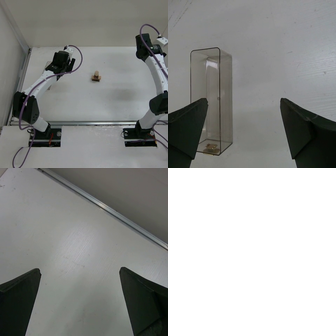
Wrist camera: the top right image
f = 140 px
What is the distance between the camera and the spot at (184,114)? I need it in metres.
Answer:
It's roughly 0.096 m from the lens.
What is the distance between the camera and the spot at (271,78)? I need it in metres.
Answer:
It's roughly 0.311 m from the lens.
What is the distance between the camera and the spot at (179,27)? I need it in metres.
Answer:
It's roughly 0.399 m from the lens.
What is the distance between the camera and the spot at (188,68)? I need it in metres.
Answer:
It's roughly 0.384 m from the lens.
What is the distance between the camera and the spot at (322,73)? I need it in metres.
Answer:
It's roughly 0.281 m from the lens.
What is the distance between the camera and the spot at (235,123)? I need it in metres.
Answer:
It's roughly 0.334 m from the lens.
